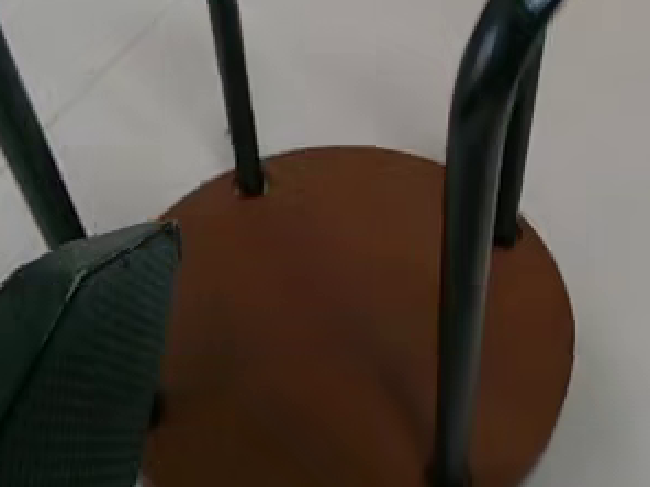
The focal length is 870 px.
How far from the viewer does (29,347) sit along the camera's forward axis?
0.070 m

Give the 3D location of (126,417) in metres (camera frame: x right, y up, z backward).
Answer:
(-0.019, -0.017, -0.088)

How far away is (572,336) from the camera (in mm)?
186

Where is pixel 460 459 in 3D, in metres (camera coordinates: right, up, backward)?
(0.024, -0.038, -0.154)

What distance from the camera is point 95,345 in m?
0.079

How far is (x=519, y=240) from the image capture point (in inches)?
7.92

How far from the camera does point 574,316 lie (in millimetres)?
197

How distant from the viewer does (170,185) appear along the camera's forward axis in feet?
0.771

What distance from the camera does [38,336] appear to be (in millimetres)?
71

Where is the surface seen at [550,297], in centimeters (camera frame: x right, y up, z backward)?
(5.0, -1.2, -19.2)

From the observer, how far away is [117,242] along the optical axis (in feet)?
0.299

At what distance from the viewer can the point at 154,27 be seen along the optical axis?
0.279m
